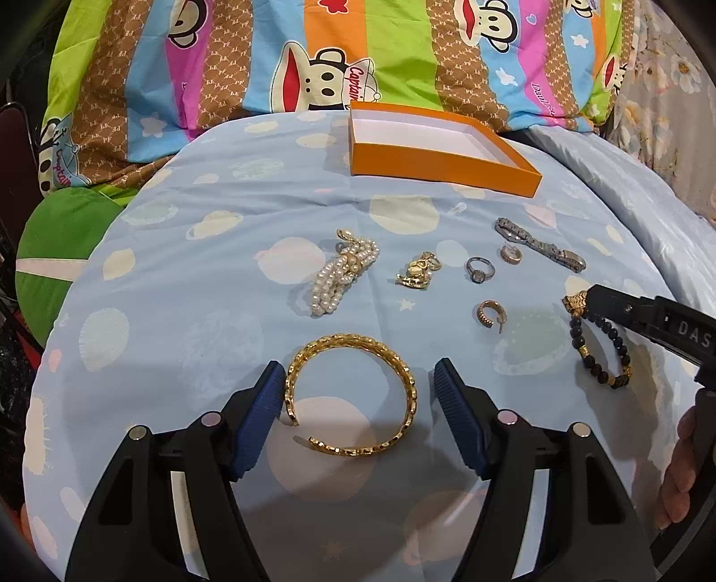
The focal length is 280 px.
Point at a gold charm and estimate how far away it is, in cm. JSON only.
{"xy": [419, 276], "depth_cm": 16.3}
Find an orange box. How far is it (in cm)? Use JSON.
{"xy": [381, 154], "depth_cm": 22.7}
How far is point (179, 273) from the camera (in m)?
0.156
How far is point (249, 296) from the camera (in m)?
0.149
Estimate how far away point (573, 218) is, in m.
0.243
